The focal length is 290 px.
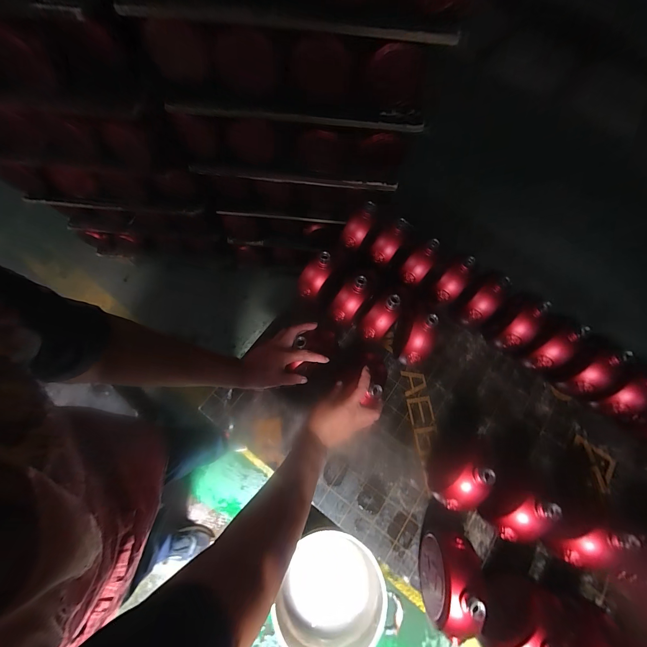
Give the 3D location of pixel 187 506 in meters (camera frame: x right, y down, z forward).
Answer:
(-0.488, 0.658, 1.047)

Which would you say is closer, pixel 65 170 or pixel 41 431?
pixel 41 431

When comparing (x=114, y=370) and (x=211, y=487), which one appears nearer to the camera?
(x=114, y=370)

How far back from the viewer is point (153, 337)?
0.417m

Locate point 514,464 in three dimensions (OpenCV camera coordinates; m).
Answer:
(0.383, 0.283, 0.584)

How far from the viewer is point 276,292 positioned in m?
1.337

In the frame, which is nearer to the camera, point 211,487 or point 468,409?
point 468,409

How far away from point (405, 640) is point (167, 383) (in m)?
1.223

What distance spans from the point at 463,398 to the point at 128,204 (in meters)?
1.111

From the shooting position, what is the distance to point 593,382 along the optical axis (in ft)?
1.876

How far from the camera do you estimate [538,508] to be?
1.517 feet

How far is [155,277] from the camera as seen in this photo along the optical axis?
1345mm

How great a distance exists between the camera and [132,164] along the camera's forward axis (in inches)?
30.67

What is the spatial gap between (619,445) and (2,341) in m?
0.997

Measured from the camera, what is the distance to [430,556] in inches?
19.78

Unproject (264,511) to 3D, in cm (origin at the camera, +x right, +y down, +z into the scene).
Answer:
(-6.8, 21.7, 33.6)

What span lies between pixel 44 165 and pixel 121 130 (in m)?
0.309

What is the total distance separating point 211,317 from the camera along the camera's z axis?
1.433 m

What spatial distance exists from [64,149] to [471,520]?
1291mm

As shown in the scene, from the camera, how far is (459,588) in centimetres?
44.4

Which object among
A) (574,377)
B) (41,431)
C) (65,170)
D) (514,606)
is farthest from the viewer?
(65,170)

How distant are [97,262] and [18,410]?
1.318 meters

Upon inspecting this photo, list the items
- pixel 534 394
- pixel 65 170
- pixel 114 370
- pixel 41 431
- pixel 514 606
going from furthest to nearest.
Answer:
pixel 65 170 → pixel 534 394 → pixel 514 606 → pixel 114 370 → pixel 41 431
